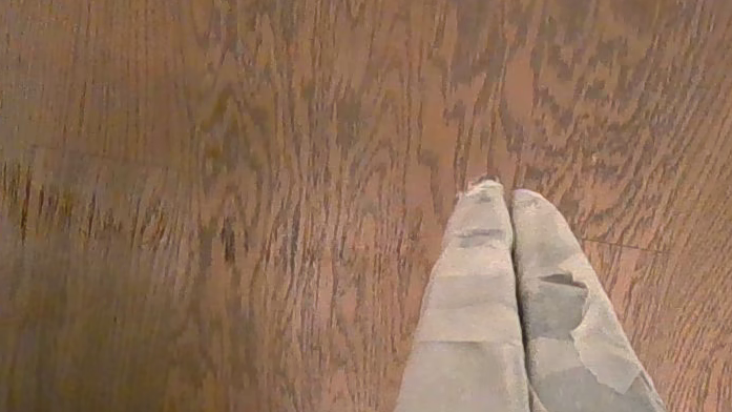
Range to pixel (665, 1) in mm? Just the number.
=> 542
Depth of pixel (360, 209) from the viewer in mm? Just the number.
=> 572
Checking: how far is pixel (338, 353) from my camera right now in mm? Just the number.
=> 581
Camera distance of pixel (678, 68) in mm? Just the number.
=> 544
Next, the distance between pixel (665, 1) and pixel (678, 68). [mm] Just the number.
=> 56
Can you tell how far pixel (660, 65) is from the camera in mm? Just the number.
=> 545
